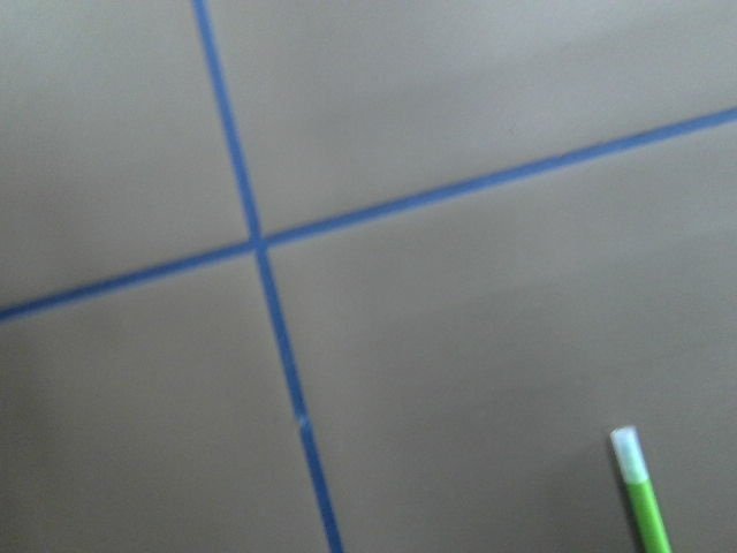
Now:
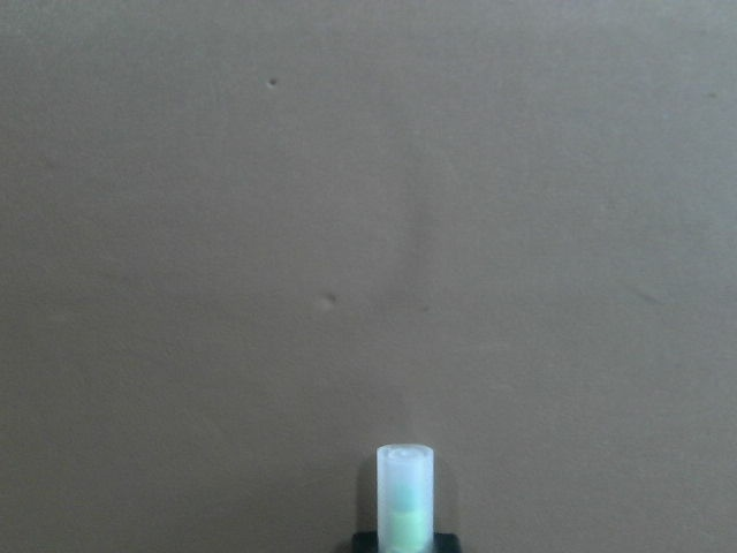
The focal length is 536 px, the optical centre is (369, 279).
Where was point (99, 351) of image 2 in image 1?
[512, 390]
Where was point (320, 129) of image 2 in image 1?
[577, 283]
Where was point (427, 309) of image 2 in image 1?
[635, 343]
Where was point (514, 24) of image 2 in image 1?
[642, 225]
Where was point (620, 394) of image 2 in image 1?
[716, 359]
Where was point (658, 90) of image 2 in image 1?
[704, 237]
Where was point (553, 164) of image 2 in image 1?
[670, 275]
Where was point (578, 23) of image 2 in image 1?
[667, 218]
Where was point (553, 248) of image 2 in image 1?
[677, 308]
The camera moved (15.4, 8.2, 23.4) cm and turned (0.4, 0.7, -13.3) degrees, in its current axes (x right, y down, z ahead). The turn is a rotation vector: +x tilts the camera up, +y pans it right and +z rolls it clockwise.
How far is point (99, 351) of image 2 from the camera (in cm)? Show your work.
Match in image 1: (512, 390)
Lens distortion: small
Corrected for the turn = (512, 390) rotated by (-0.4, -0.7, 13.3) degrees = (476, 423)
Disparity in x = 476 - 99 = 377 px
Pixels from centre = 476 - 369 = 107 px
Depth = (focal length × move right - pixels from centre × move ahead) / disparity = (536 × 15.4 - 107 × 23.4) / 377 = (8254.4 - 2503.8) / 377 = 5750.6 / 377 = 15.3 cm
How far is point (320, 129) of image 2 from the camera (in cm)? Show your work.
Match in image 1: (577, 283)
Lens distortion: small
Corrected for the turn = (577, 283) rotated by (-0.4, -0.7, 13.3) degrees = (563, 333)
Disparity in x = 563 - 320 = 243 px
Pixels from centre = 563 - 369 = 194 px
Depth = (focal length × move right - pixels from centre × move ahead) / disparity = (536 × 15.4 - 194 × 23.4) / 243 = (8254.4 - 4539.6) / 243 = 3714.8 / 243 = 15.3 cm
